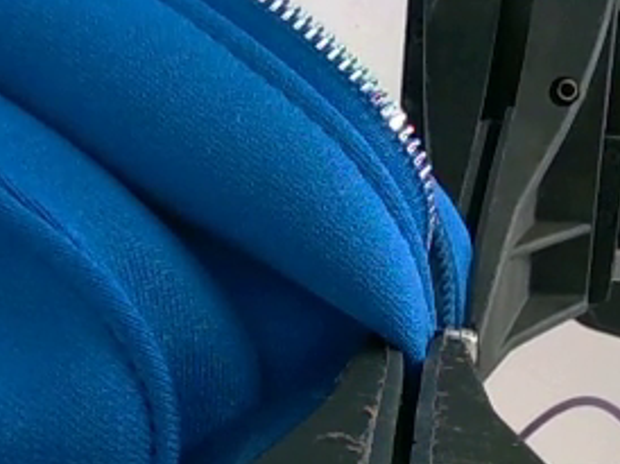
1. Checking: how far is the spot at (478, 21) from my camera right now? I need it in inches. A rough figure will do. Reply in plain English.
The z-distance from the camera to the spot at (478, 21) is 9 in.
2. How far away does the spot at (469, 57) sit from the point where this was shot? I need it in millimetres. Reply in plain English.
Along the camera's viewing axis, the spot at (469, 57) is 234 mm out.
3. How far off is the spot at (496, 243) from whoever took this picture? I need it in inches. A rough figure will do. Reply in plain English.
The camera sees the spot at (496, 243) at a depth of 8 in.
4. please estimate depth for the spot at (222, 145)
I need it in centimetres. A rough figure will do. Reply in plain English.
From the viewpoint of this photo, the spot at (222, 145) is 14 cm away.
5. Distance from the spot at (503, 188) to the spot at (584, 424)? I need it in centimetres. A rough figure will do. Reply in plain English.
From the spot at (584, 424) to the spot at (503, 188) it is 70 cm.
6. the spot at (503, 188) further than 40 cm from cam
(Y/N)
N
